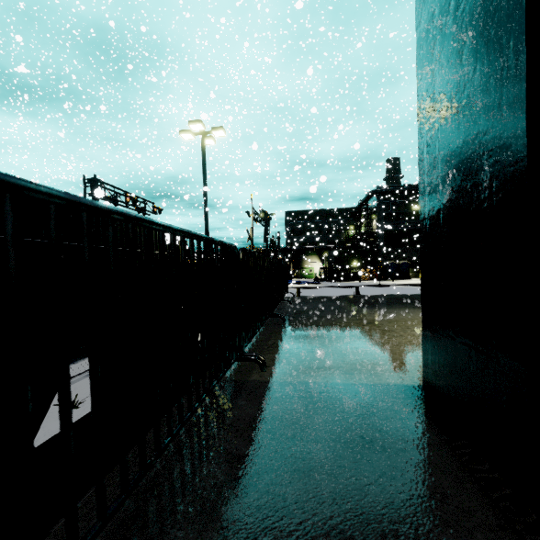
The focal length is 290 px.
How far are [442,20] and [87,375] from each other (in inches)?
334

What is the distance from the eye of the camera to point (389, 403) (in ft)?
5.42

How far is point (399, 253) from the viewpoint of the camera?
154ft

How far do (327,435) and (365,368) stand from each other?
99 centimetres

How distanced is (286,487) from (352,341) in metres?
2.19

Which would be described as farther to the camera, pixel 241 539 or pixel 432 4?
pixel 432 4

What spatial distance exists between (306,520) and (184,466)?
1.78 feet

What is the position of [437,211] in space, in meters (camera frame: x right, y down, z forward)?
(0.89, -0.31, 1.56)

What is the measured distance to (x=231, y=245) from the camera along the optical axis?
2068 millimetres

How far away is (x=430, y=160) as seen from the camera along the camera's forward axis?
1.64m

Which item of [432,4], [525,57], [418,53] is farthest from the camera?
[418,53]

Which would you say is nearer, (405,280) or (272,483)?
(272,483)

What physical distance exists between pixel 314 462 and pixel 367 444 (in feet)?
0.89

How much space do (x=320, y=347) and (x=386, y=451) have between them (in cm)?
165

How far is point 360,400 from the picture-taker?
5.58ft

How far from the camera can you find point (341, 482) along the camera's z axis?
1.06 m

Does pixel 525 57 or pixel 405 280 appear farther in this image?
pixel 405 280

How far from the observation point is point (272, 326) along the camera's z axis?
13.2 feet

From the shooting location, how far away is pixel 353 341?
3083 mm

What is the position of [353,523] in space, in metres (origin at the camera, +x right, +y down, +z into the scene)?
(0.26, 0.78, 0.88)

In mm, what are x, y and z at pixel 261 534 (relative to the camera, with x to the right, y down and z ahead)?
(-25, 789, 860)

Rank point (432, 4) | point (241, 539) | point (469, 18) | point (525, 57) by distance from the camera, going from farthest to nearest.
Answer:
point (432, 4) → point (469, 18) → point (525, 57) → point (241, 539)

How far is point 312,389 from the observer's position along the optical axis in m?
1.88
